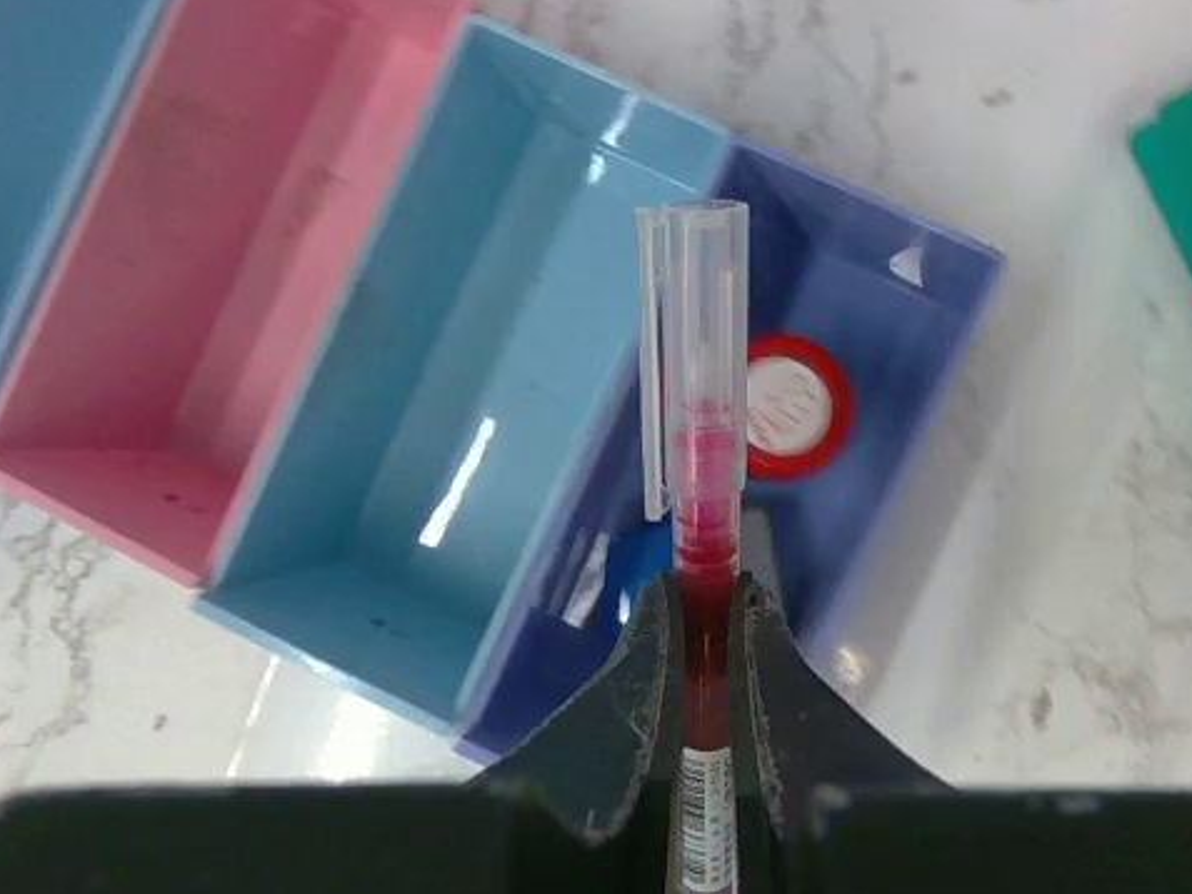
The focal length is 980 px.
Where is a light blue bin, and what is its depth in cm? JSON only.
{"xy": [476, 355], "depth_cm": 31.4}
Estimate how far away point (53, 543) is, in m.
0.33
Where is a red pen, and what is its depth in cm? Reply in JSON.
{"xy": [693, 243], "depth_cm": 14.1}
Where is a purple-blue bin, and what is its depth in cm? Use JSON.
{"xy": [855, 273], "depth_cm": 30.7}
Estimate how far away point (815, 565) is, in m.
0.31
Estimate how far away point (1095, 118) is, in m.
0.30
